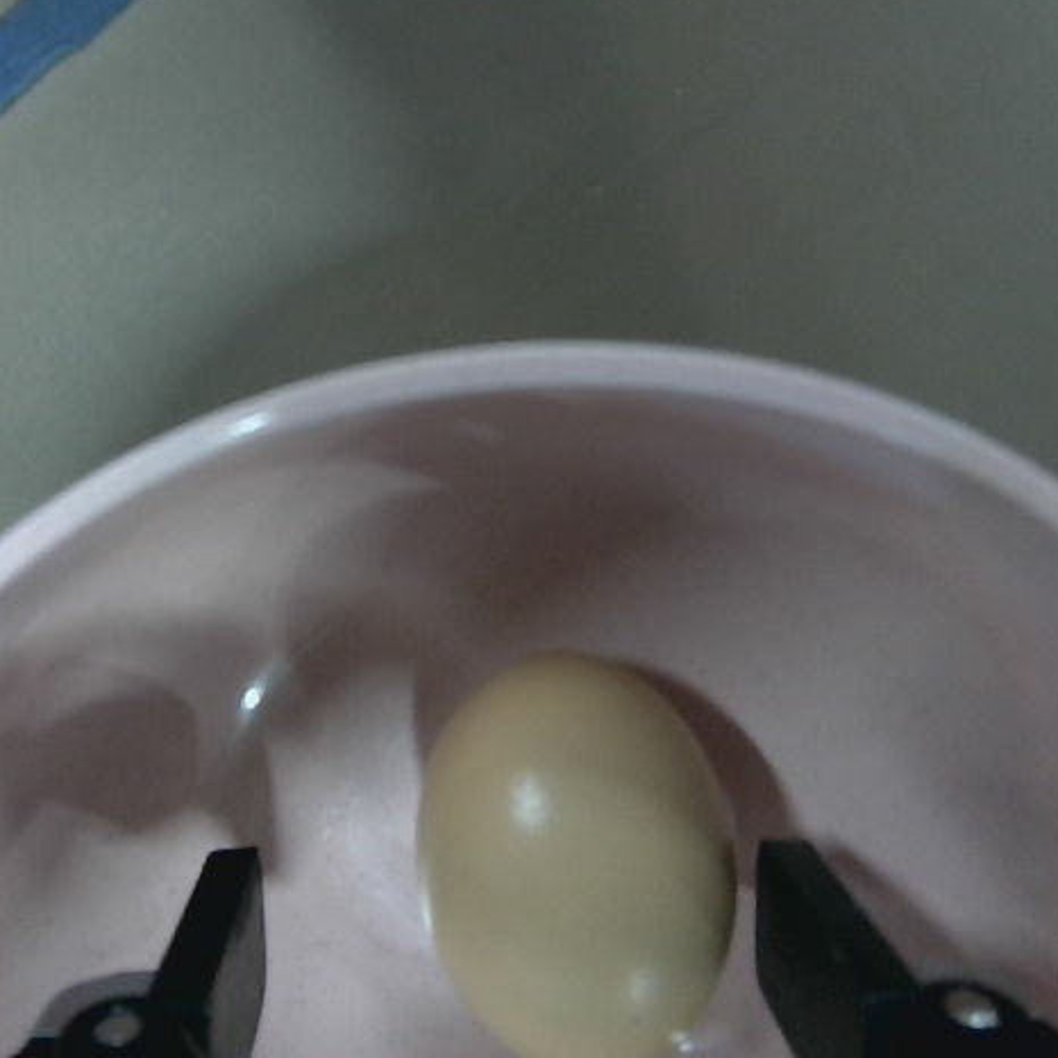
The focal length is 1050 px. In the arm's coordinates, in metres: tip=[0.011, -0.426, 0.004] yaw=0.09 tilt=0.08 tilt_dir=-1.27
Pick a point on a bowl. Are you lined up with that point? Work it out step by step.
Bowl: pixel (223, 648)
Going straight down, the gripper lands at: (505, 894)
Gap right in the picture ≈ -0.040 m
Gap up in the picture ≈ 0.041 m
Picture right, in the arm's axes = (cos(yaw), sin(yaw)) = (cos(0.09), sin(0.09)) = (0.996, 0.090)
Picture up, in the arm's axes = (-sin(yaw), cos(yaw)) = (-0.090, 0.996)
Move = gap right · picture right + gap up · picture up = -0.040 · (0.996, 0.090) + 0.041 · (-0.090, 0.996) = (-0.044, 0.037) m
Goal = tip + move = (0.011, -0.426) + (-0.044, 0.037) = (-0.033, -0.389) m
Distance to move = √((-0.044)² + 0.037²) = 0.057 m
Lined up (within 0.02 m)? 0.057 ≥ 0.02, so no
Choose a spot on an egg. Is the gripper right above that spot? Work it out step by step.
Egg: pixel (577, 859)
Going straight down, the gripper lands at: (505, 894)
Gap right in the picture ≈ 0.007 m
Gap up in the picture ≈ 0.019 m
Picture right, in the arm's axes = (cos(yaw), sin(yaw)) = (cos(0.09), sin(0.09)) = (0.996, 0.090)
Picture up, in the arm's axes = (-sin(yaw), cos(yaw)) = (-0.090, 0.996)
Move = gap right · picture right + gap up · picture up = 0.007 · (0.996, 0.090) + 0.019 · (-0.090, 0.996) = (0.005, 0.020) m
Goal = tip + move = (0.011, -0.426) + (0.005, 0.020) = (0.016, -0.406) m
Distance to move = √(0.005² + 0.020²) = 0.021 m
Lined up (within 0.02 m)? 0.021 ≥ 0.02, so no
